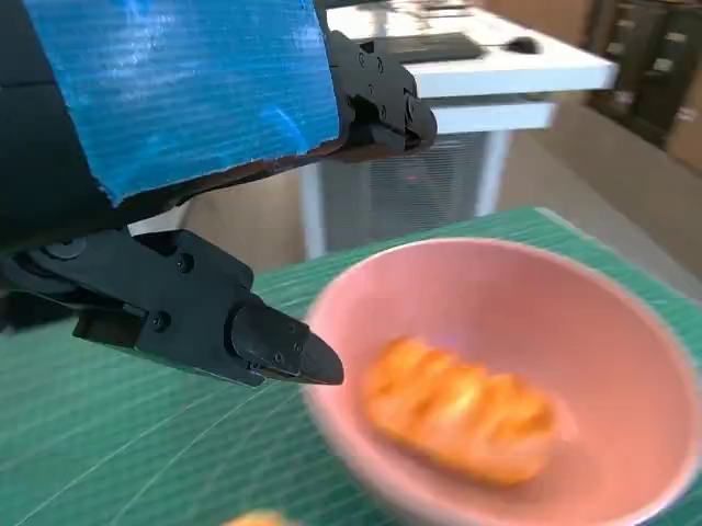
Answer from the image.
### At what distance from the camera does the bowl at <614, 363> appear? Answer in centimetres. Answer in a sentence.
The camera sees the bowl at <614, 363> at a depth of 24.3 centimetres.

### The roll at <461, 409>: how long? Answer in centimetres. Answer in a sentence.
The estimated length of the roll at <461, 409> is 10.5 centimetres.

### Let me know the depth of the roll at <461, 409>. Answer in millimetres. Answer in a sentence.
The roll at <461, 409> has a depth from the camera of 231 millimetres.

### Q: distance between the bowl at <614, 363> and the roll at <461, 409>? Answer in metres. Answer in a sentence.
The bowl at <614, 363> and the roll at <461, 409> are 0.094 metres apart.

